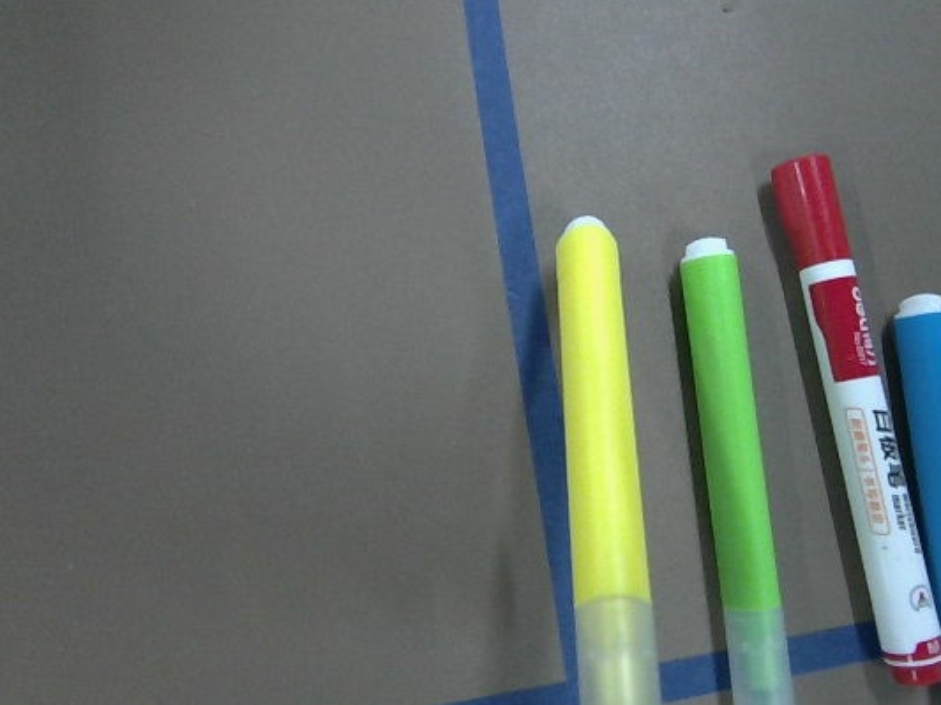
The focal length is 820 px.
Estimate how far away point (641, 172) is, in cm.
23.5
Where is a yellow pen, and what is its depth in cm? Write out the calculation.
Location: (601, 435)
Endpoints: (567, 489), (639, 482)
Size in pixels = √((639 − 567)² + (489 − 482)²) = 72 px
Real size ≈ 1.5 cm
Distance from the camera = focal length × real size / size in pixels = 820 × 1.5 / 72 = 17.1 cm
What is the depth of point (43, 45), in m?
0.214
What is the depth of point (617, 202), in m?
0.232
